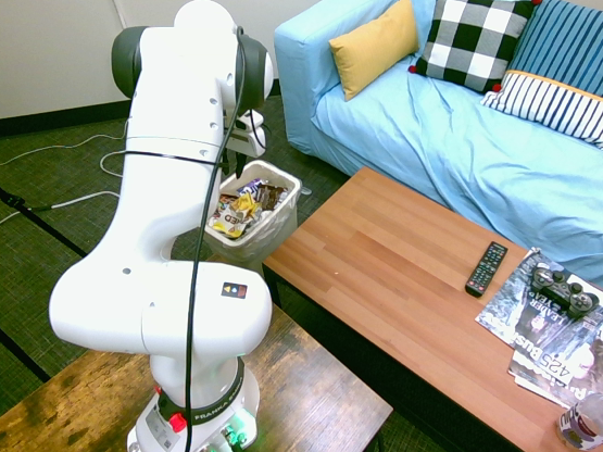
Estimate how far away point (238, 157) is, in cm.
115.8
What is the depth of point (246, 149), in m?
1.120
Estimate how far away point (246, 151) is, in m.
1.124
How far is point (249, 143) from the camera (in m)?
1.105
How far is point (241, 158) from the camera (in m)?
1.157
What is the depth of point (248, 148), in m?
1.114
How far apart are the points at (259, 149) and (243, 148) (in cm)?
4.7
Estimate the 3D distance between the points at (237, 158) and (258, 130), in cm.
11.6
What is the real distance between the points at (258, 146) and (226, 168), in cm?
16.4
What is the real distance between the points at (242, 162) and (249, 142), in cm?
9.1
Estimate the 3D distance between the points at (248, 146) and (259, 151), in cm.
3.3
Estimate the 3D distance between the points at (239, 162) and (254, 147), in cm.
9.6
